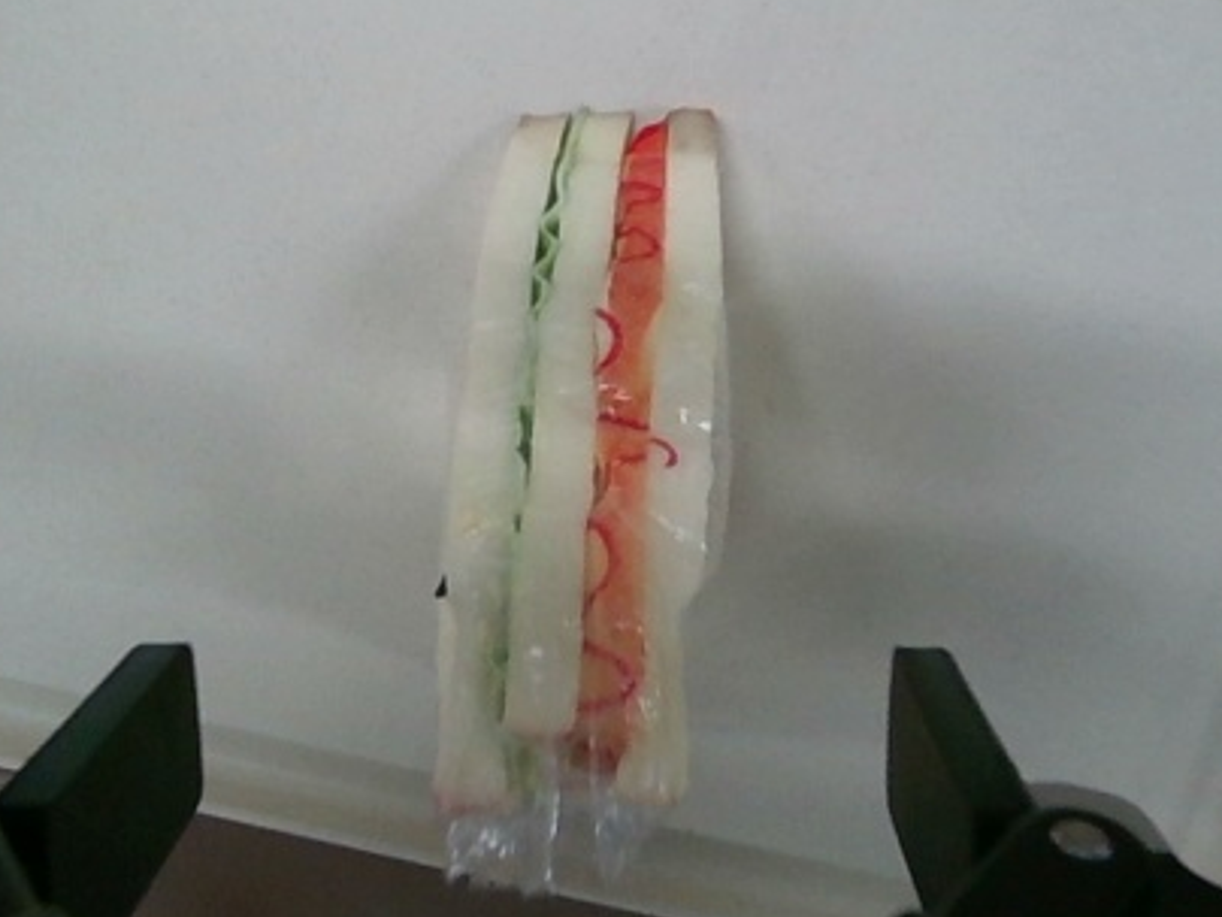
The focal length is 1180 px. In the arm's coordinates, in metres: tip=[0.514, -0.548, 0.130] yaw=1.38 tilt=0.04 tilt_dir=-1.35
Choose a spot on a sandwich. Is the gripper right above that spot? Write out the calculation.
Sandwich: pixel (588, 455)
Spot straight below the gripper: (583, 522)
Error right in the image ≈ 0.000 m
Error up in the image ≈ 0.009 m
Image right, in the arm's axes = (cos(yaw), sin(yaw)) = (cos(1.38), sin(1.38)) = (0.190, 0.982)
Image up, in the arm's axes = (-sin(yaw), cos(yaw)) = (-0.982, 0.190)
Move = error right × image right + error up × image up = 0.000 × (0.190, 0.982) + 0.009 × (-0.982, 0.190) = (-0.009, 0.002) m
Target = tip + move = (0.514, -0.548) + (-0.009, 0.002) = (0.505, -0.546) m
Length of the move = √((-0.009)² + 0.002²) = 0.009 m
Lined up (within 0.02 m)? 0.009 < 0.02, so yes
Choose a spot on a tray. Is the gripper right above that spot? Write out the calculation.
Tray: pixel (119, 152)
Spot straight below the gripper: (583, 522)
Error right in the image ≈ -0.116 m
Error up in the image ≈ 0.063 m
Image right, in the arm's axes = (cos(yaw), sin(yaw)) = (cos(1.38), sin(1.38)) = (0.190, 0.982)
Image up, in the arm's axes = (-sin(yaw), cos(yaw)) = (-0.982, 0.190)
Move = error right × image right + error up × image up = -0.116 × (0.190, 0.982) + 0.063 × (-0.982, 0.190) = (-0.084, -0.102) m
Target = tip + move = (0.514, -0.548) + (-0.084, -0.102) = (0.430, -0.650) m
Length of the move = √((-0.084)² + (-0.102)²) = 0.132 m
Lined up (within 0.02 m)? 0.132 ≥ 0.02, so no
